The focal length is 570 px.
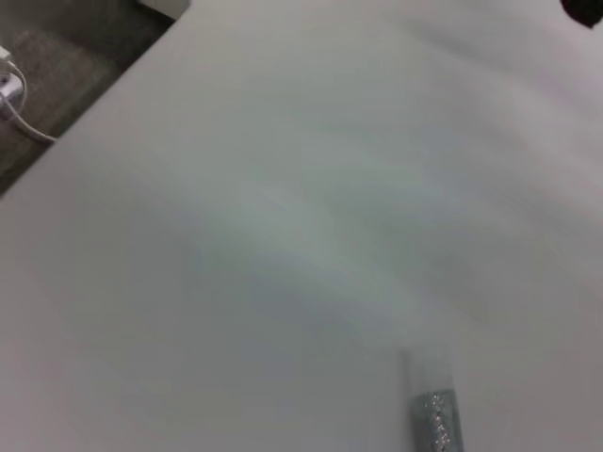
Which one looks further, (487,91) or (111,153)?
(487,91)

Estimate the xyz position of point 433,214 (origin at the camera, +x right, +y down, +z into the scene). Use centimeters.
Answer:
(5.5, -0.6, 25.0)

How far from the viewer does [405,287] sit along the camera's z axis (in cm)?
22.8

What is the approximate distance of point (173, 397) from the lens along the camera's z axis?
18.8 centimetres

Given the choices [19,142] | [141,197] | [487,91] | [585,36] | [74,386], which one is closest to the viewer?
[74,386]

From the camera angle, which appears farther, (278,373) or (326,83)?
(326,83)

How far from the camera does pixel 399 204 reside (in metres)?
0.249

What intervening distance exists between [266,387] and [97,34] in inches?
50.28

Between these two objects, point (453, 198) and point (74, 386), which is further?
point (453, 198)

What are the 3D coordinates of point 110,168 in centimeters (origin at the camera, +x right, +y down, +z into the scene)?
(-7.8, -2.4, 22.8)

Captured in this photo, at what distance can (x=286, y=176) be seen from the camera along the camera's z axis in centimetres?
24.4

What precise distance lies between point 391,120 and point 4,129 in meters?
1.058

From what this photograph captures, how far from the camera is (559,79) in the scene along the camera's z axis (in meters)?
0.316

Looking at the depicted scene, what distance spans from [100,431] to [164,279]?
55 mm

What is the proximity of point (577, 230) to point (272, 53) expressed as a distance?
165mm

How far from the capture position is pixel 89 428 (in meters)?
0.179

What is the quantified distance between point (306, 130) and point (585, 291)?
0.457ft

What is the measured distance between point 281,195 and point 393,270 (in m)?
0.056

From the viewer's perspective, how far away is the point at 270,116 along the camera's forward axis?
0.259 meters

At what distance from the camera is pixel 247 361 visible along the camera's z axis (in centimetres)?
19.9

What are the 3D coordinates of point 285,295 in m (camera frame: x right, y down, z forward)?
(-0.008, 0.026, 0.215)

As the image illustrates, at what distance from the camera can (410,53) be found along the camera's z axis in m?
0.302

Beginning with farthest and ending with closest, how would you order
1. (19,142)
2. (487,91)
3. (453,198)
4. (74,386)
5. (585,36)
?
(19,142)
(585,36)
(487,91)
(453,198)
(74,386)
